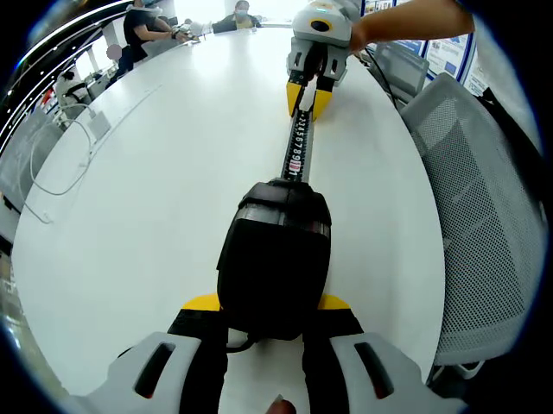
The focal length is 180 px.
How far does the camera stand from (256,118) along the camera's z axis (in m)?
0.236

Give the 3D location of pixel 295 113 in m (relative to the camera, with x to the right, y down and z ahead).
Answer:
(0.034, -0.134, 0.228)

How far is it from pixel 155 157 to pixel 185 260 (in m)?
0.153

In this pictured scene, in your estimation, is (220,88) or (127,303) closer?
(127,303)

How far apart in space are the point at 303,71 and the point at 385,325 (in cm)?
31.3

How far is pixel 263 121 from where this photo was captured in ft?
0.765

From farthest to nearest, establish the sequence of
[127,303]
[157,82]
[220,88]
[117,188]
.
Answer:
[157,82] → [220,88] → [117,188] → [127,303]

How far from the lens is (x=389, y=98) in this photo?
29.9 centimetres

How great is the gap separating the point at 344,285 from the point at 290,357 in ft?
0.243

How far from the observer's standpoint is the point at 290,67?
199 mm

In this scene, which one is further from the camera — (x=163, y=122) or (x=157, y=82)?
(x=157, y=82)

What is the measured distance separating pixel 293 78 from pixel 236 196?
0.183 m

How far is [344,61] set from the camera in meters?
0.175

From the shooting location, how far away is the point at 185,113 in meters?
0.253

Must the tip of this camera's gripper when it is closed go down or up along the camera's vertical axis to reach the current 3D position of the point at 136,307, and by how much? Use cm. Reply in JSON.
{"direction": "down", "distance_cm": 3.4}

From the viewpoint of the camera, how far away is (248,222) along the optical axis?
61mm

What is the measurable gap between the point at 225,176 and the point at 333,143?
13.9 cm

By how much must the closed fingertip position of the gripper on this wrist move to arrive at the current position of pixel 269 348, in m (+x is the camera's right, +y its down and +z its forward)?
(-0.005, 0.046, -0.006)

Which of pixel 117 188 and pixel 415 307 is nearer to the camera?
pixel 415 307

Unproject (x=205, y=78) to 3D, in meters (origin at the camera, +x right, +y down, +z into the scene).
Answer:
(-0.158, -0.313, 0.331)

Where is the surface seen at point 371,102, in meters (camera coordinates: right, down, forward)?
(0.201, -0.217, 0.280)

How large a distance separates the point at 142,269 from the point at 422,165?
15.15 inches

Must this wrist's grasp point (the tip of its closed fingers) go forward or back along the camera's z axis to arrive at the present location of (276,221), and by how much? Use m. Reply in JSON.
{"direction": "back", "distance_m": 0.053}

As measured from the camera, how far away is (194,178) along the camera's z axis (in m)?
0.187

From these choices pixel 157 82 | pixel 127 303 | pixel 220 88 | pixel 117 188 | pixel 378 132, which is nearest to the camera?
pixel 127 303

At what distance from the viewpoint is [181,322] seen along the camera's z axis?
0.224 feet

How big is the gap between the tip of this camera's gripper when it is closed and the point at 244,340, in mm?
47
